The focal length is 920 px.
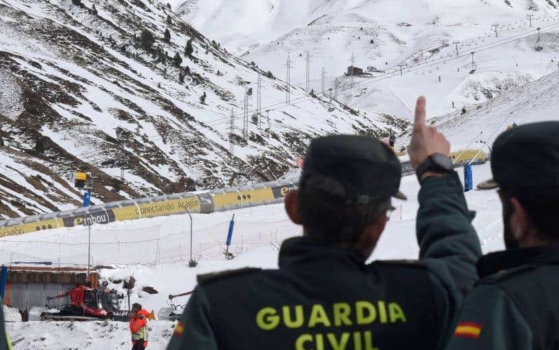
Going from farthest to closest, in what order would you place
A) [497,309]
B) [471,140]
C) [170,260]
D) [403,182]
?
[471,140] > [403,182] > [170,260] > [497,309]

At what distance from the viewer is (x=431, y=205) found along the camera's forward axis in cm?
378

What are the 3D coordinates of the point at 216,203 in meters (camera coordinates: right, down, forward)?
(-3.37, 1.54, 49.92)

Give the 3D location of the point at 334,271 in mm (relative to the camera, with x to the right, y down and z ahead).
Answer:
(191, 331, 3174)

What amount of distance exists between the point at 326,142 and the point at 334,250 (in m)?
0.42

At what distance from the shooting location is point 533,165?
2981 millimetres

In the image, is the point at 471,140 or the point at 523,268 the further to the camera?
the point at 471,140

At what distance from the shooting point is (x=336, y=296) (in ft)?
10.2

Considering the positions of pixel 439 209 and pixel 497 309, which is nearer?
pixel 497 309

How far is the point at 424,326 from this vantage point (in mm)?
3281

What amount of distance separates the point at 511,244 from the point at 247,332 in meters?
0.95

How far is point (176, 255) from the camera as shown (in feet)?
126

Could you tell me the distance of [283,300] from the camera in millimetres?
3051

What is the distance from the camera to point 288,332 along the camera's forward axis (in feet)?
9.93

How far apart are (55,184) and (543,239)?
65.2 metres

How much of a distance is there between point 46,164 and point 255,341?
71.3 metres

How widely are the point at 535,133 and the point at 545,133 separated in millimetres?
35

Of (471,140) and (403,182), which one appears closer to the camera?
(403,182)

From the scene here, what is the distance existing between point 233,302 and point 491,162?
99 cm

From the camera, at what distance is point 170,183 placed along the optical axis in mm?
78383

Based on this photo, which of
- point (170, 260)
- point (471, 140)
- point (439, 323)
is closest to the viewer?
point (439, 323)

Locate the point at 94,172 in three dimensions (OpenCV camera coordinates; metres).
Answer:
(-14.40, -0.19, 72.67)

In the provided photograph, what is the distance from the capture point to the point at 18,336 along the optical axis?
23145 mm
